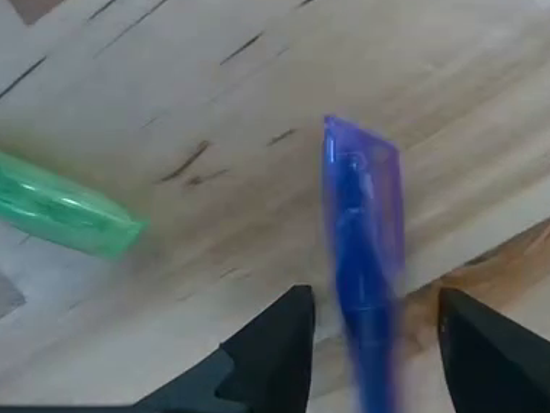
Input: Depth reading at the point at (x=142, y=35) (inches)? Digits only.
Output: 3.5
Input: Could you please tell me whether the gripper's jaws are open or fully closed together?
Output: The gripper's jaws are open, with a gap between them.
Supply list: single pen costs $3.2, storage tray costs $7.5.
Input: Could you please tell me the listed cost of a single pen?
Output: $3.2
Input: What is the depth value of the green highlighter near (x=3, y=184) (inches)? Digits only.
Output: 3.8
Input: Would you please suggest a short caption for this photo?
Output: Robot gripper above a wooden surface
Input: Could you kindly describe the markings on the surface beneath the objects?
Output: Wood grain with dark streaks
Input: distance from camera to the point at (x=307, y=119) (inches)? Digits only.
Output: 3.5
